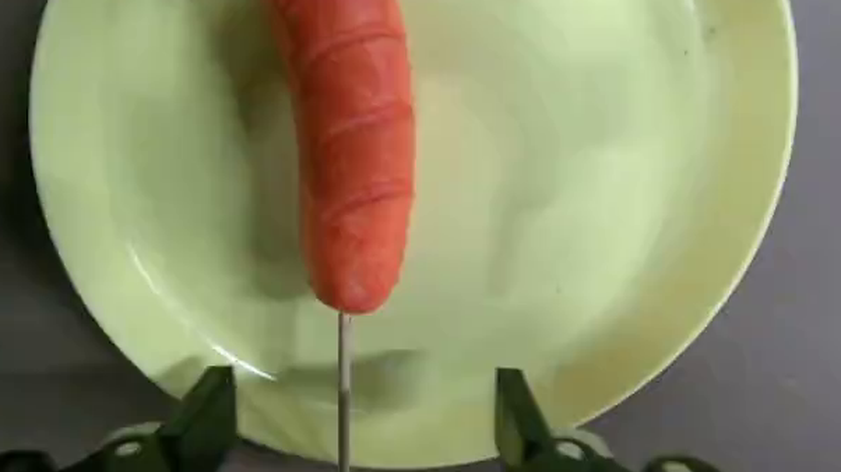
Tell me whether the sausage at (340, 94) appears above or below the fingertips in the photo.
Above.
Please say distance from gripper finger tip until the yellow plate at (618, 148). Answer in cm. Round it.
~10 centimeters.
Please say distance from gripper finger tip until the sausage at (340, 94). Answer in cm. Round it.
~9 centimeters.
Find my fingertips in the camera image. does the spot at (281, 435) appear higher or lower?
Lower.
